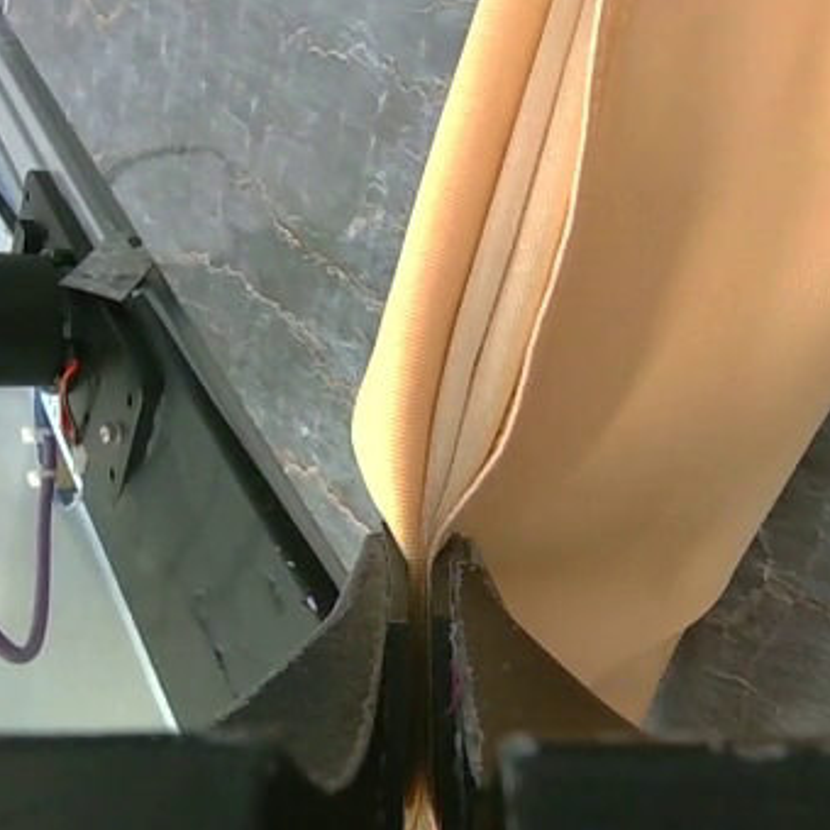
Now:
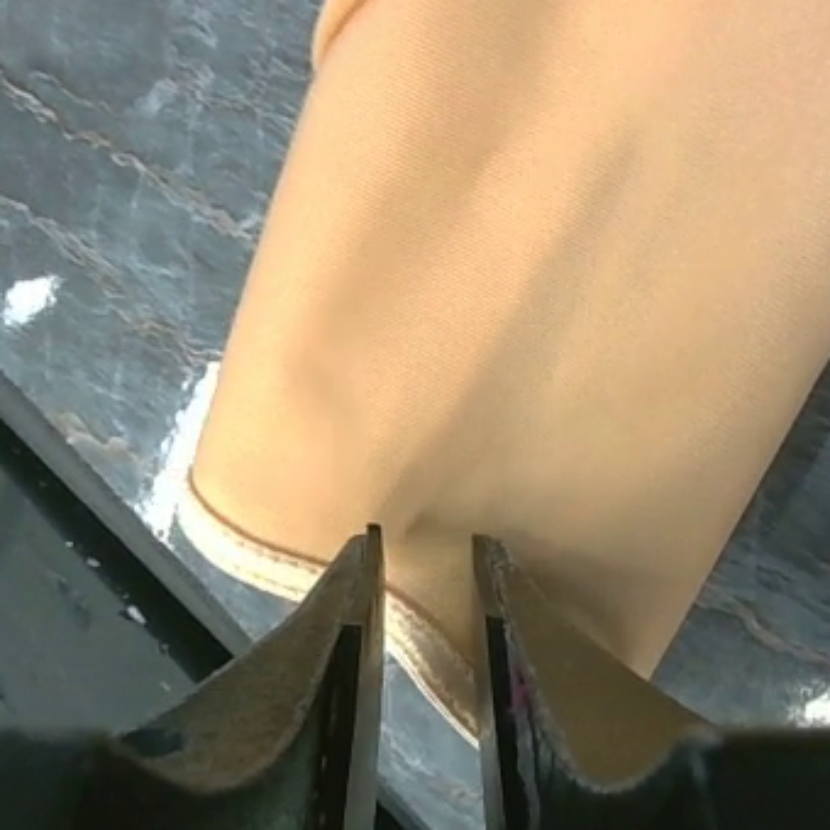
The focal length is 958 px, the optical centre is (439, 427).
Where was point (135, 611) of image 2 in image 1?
[311, 600]
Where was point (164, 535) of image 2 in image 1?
[333, 540]
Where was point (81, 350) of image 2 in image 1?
[298, 403]
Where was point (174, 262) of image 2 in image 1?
[354, 338]
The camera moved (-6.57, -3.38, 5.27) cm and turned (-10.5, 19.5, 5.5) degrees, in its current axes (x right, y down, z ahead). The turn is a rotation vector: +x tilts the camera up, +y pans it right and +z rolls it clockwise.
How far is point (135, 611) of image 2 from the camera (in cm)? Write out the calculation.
Match in image 1: (311, 600)
Lens distortion: small
Corrected for the turn = (311, 600) rotated by (10.5, -19.5, -5.5) degrees = (-35, 459)
Disparity in x = -35 - 135 = -170 px
Pixels from centre = -35 - 439 = -474 px
Depth = (focal length * move right - pixels from centre * move ahead) / disparity = (958 * (-6.57) - (-474) * 5.27) / (-170) = (-6294.06 - (-2497.98)) / (-170) = -3796.08 / (-170) = 22.3 cm
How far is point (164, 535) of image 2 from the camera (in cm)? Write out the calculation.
Match in image 1: (333, 540)
Lens distortion: small
Corrected for the turn = (333, 540) rotated by (10.5, -19.5, -5.5) degrees = (-19, 392)
Disparity in x = -19 - 164 = -183 px
Pixels from centre = -19 - 439 = -458 px
Depth = (focal length * move right - pixels from centre * move ahead) / disparity = (958 * (-6.57) - (-458) * 5.27) / (-183) = (-6294.06 - (-2413.66)) / (-183) = -3880.4 / (-183) = 21.2 cm
